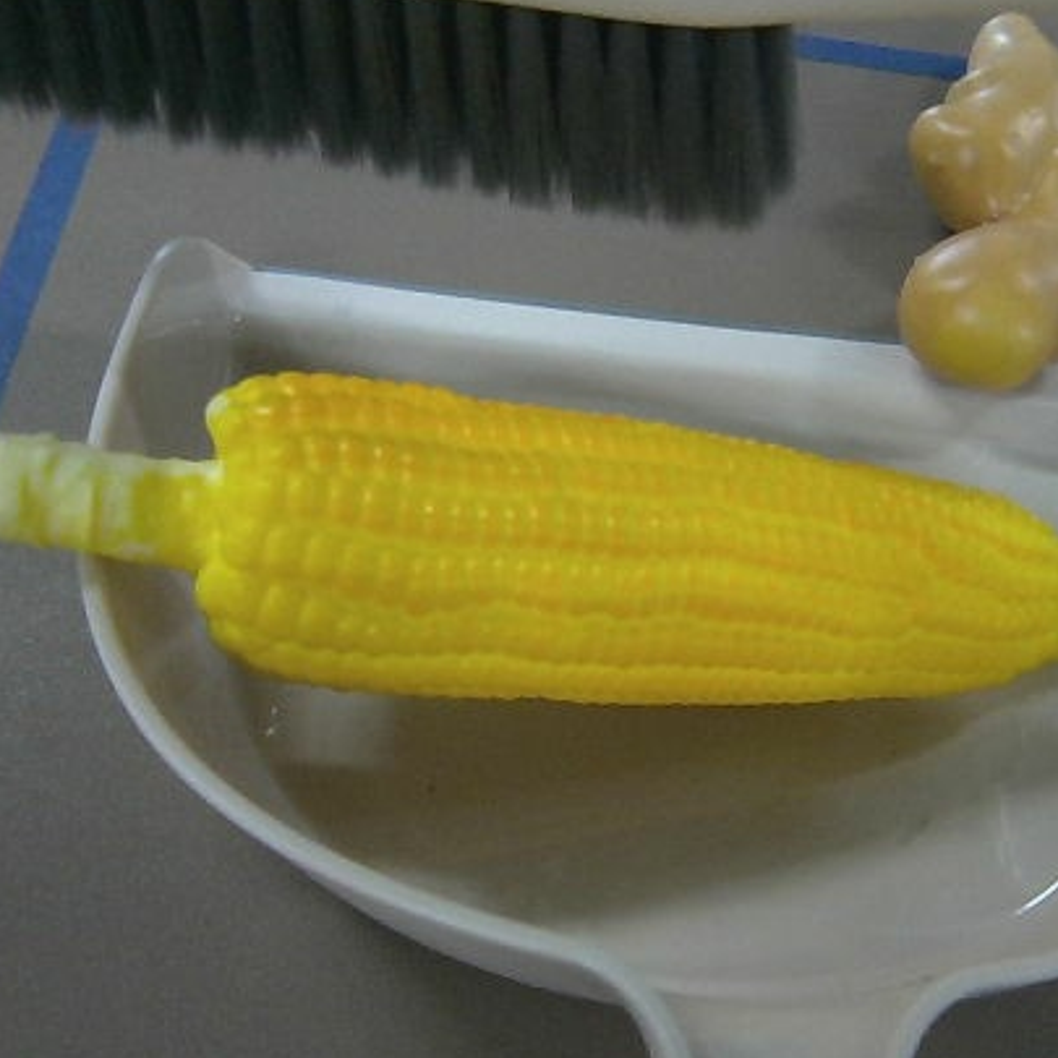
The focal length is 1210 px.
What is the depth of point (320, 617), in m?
0.178
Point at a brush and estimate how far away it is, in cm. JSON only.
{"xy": [630, 87], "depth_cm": 16.4}
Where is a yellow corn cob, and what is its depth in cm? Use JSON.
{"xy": [387, 536], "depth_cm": 17.9}
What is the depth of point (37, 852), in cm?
21.4
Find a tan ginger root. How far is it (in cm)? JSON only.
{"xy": [1004, 301], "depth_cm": 26.4}
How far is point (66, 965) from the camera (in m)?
0.206
